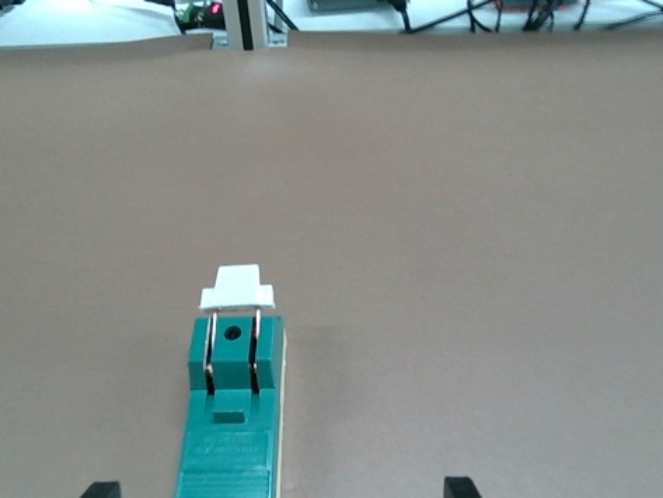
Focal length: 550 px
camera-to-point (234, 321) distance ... 0.27 m
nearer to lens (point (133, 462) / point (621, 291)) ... point (133, 462)
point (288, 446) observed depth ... 0.27 m
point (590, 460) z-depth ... 0.26 m
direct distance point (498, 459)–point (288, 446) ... 0.10 m
